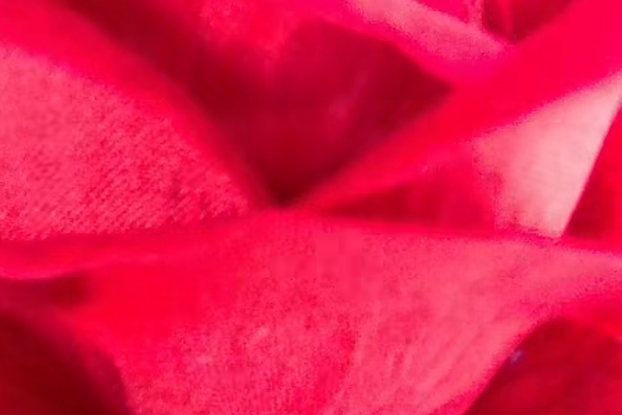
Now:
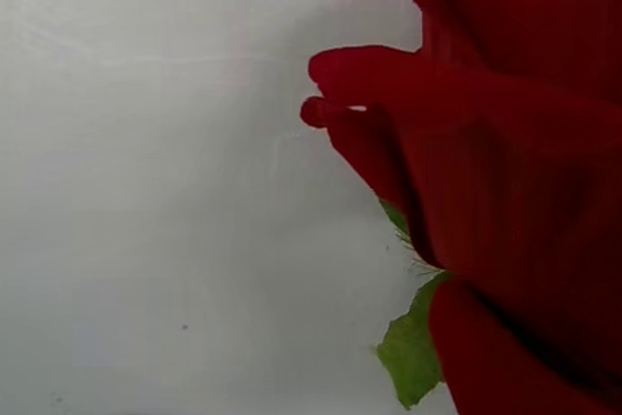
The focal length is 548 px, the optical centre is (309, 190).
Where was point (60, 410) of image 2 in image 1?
out of view
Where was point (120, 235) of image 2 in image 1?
out of view
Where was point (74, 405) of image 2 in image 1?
out of view
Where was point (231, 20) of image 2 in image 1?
out of view
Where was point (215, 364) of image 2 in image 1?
out of view
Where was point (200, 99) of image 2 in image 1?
out of view
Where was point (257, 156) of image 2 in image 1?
out of view
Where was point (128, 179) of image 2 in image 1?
out of view
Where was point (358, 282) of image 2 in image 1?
out of view
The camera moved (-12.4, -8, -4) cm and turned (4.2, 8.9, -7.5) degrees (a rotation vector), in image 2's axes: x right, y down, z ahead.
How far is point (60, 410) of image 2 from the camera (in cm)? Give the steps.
Same point in image 1: out of view, so can't triangulate
Depth by eye ~ 11.2 cm
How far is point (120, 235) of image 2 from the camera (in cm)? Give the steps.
Same point in image 1: out of view, so can't triangulate
Depth by eye ~ 10.4 cm
